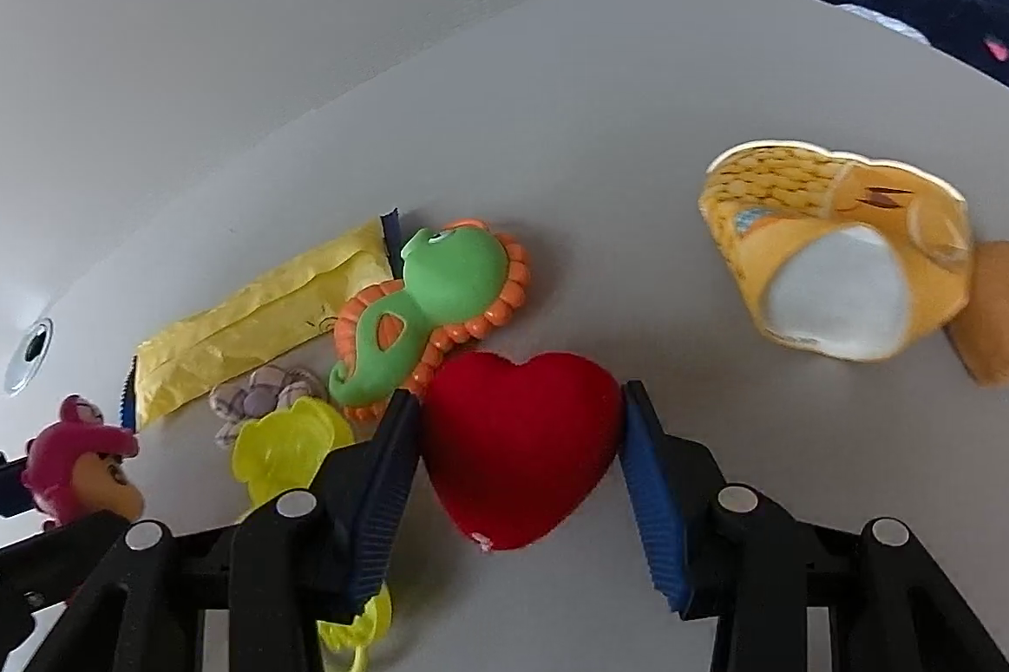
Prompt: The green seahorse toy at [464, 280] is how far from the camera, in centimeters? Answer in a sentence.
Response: In camera coordinates, the green seahorse toy at [464, 280] has a depth of 16.1 cm.

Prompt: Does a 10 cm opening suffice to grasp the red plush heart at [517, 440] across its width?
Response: Yes.

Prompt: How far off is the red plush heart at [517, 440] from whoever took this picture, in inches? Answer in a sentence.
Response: From the viewpoint of this photo, the red plush heart at [517, 440] is 4.0 in away.

